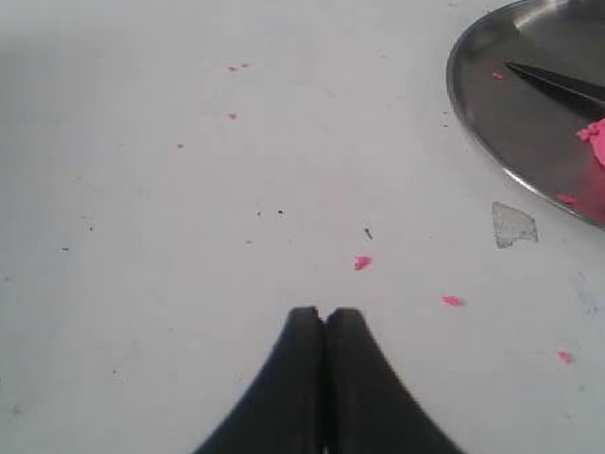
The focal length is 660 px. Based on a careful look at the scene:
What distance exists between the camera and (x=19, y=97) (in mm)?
390

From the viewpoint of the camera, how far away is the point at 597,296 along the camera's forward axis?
0.298 metres

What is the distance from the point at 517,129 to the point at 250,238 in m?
0.171

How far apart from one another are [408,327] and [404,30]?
25.2cm

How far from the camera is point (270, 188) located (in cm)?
34.1

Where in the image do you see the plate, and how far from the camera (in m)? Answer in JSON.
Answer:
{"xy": [481, 108], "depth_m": 0.387}

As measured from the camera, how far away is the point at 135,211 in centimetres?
32.7

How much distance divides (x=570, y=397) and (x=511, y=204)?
10.7cm

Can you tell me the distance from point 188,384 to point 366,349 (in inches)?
7.00

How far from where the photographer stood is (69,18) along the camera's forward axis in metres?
0.458

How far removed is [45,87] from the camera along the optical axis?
15.67 inches

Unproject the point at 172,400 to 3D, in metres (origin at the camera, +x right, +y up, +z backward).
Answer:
(-0.049, -0.065, -0.259)

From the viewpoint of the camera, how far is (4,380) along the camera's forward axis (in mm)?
265

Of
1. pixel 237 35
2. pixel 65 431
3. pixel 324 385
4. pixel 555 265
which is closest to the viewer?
pixel 324 385

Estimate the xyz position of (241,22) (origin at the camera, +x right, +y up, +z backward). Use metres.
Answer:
(-0.043, 0.144, -0.460)

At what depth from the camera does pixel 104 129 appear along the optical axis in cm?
37.1

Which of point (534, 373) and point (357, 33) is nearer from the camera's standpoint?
point (534, 373)

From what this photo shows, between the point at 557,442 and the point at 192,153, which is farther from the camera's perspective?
the point at 192,153
